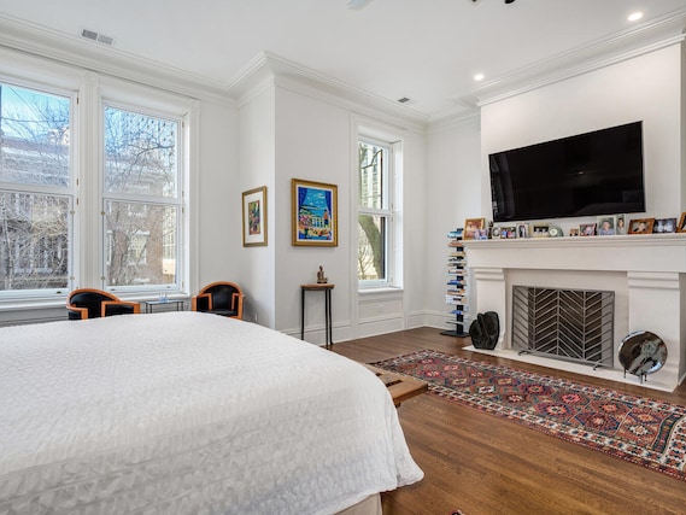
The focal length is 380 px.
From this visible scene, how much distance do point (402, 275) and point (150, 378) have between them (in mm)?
4738

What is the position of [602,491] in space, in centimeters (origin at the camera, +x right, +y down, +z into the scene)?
(121, 110, 184)

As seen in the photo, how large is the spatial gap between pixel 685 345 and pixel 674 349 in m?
0.47

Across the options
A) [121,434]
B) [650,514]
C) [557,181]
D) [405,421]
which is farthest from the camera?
[557,181]

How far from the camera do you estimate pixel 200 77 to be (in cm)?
430

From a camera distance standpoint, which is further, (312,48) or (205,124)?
(205,124)

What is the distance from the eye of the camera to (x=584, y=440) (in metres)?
2.34

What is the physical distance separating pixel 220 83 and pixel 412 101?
250 cm

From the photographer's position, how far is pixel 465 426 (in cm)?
250

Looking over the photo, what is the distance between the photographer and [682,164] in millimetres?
3540

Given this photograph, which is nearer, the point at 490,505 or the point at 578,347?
the point at 490,505

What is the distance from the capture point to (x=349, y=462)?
1234 millimetres

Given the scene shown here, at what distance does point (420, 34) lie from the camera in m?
3.61

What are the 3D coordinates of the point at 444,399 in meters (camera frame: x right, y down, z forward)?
(0.77, 1.09, 2.95)

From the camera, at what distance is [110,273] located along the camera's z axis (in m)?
3.97

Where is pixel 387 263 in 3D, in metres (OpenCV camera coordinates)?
(0.66, 0.09, 5.75)

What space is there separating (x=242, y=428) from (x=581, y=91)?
4635 millimetres

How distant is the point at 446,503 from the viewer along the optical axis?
67.6 inches

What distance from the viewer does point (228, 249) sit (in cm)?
474

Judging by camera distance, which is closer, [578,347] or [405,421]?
[405,421]

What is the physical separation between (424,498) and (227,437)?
3.86 feet

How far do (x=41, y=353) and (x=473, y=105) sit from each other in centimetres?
534

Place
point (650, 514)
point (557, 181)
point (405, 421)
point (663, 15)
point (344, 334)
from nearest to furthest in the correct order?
point (650, 514) → point (405, 421) → point (663, 15) → point (557, 181) → point (344, 334)
